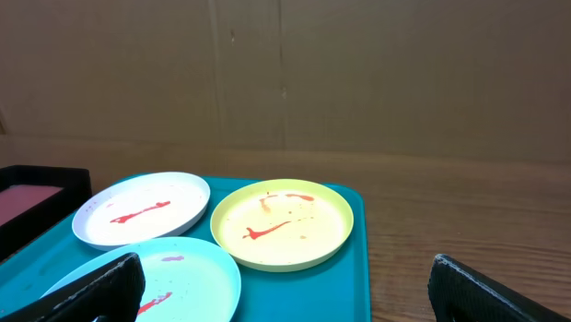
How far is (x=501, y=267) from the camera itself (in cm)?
32.4

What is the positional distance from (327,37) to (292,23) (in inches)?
2.70

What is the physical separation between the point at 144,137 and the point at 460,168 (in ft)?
2.260

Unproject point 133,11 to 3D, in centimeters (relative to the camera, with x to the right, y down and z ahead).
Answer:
(-31.2, -30.6, 60.5)

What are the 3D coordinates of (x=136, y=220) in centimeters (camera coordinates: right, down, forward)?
(-21.3, 8.6, 42.5)

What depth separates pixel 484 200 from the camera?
1.437ft

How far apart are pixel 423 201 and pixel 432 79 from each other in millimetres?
220

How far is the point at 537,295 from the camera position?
29.0cm

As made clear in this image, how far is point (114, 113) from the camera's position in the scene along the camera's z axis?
721 mm

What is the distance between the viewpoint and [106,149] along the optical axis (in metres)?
0.692

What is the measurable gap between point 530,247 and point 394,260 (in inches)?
6.38

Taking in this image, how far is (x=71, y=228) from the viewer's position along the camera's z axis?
41.8 centimetres

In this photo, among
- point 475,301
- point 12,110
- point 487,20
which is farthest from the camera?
point 12,110

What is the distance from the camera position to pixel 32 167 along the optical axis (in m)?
0.524

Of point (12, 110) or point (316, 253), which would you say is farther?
point (12, 110)

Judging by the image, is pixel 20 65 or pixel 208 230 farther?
pixel 20 65

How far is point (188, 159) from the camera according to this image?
0.628m

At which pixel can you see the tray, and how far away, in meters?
(351, 281), 0.314 meters
